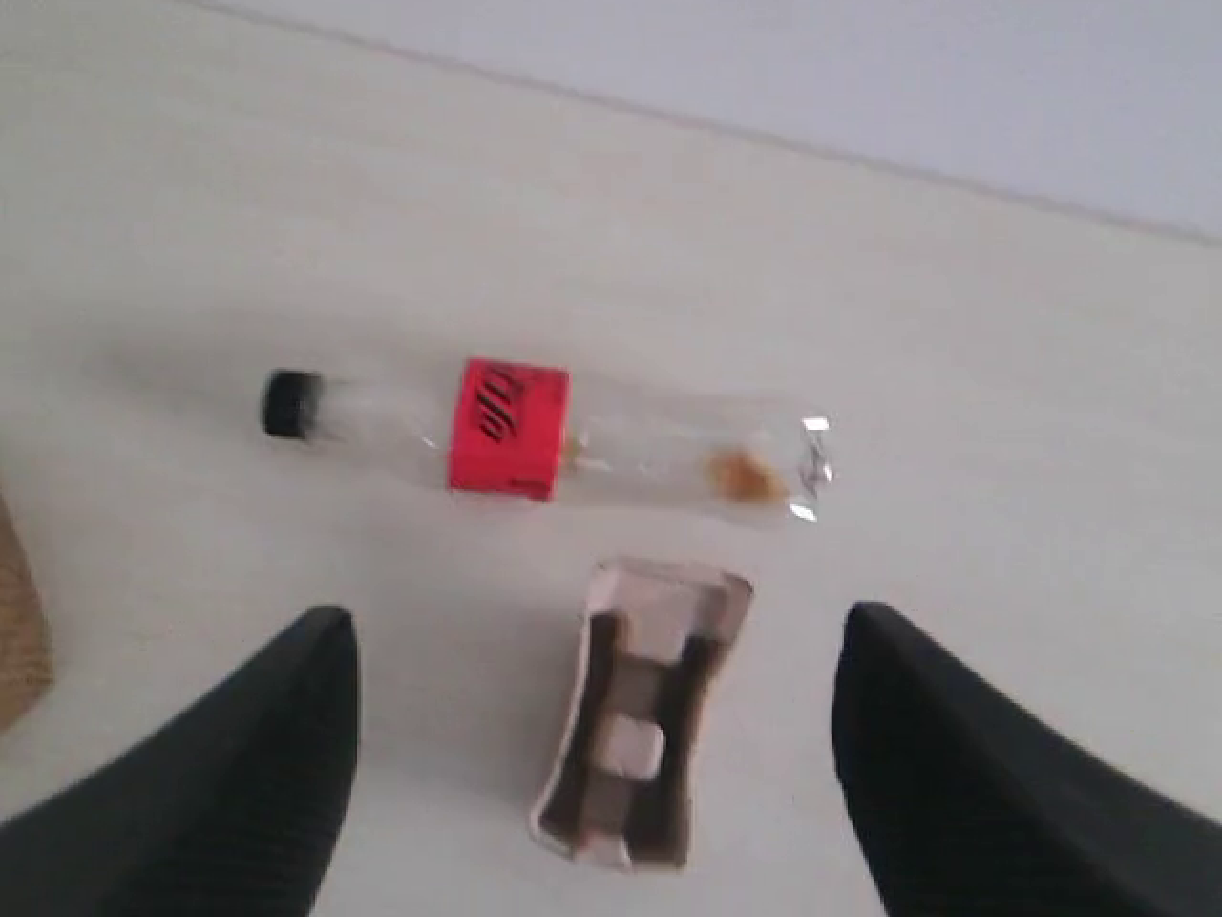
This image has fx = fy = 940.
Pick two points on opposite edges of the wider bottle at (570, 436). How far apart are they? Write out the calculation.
Physical span ≈ 26.3 cm
Opposite edges: (263, 396), (831, 471)
Span in the image = √((831 − 263)² + (471 − 396)²) = 573 px
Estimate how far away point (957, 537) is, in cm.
45.6
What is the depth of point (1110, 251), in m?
0.51
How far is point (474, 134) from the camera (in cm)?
49.4
